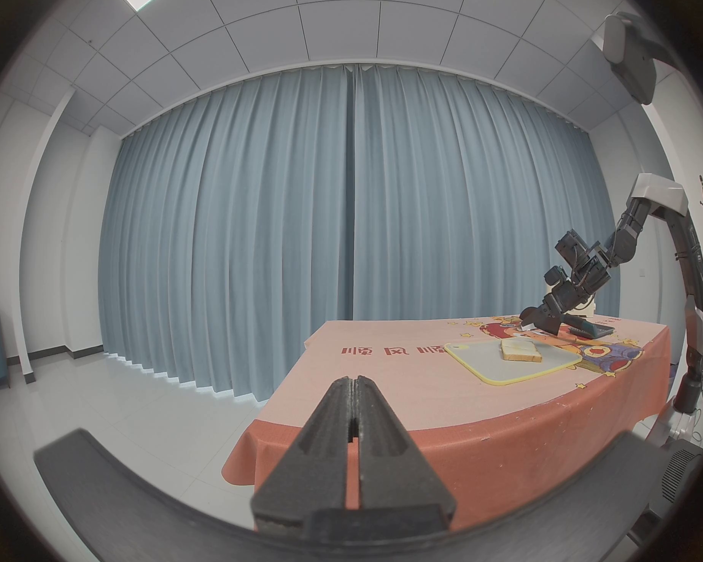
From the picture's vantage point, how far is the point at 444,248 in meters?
1.187

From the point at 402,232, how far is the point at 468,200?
51.8 centimetres

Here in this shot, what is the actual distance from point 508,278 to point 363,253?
103.8 centimetres

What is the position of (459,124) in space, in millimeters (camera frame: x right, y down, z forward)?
(840, -1205, 1160)

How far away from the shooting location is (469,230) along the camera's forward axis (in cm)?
117.1

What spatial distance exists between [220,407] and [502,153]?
276.8 cm

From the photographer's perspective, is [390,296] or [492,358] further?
[390,296]

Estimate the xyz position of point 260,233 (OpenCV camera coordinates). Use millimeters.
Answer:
(-603, -317, 1213)

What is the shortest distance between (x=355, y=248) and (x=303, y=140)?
2.909 feet

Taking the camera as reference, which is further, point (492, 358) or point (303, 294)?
point (303, 294)

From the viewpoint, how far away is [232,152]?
3.951 feet

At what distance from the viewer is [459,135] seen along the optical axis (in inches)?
45.37

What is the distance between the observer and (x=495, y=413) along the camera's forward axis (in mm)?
171

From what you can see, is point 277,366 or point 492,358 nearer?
point 492,358

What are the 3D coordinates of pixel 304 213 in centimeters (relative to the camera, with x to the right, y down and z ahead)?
(-29.6, -42.8, 119.4)

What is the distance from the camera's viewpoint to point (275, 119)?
1190mm

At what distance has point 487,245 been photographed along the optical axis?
1169mm

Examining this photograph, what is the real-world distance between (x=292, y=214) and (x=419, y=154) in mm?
957

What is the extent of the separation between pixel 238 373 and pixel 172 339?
2.192 feet

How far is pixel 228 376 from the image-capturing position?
4.056 feet

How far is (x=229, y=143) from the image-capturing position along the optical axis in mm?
1206
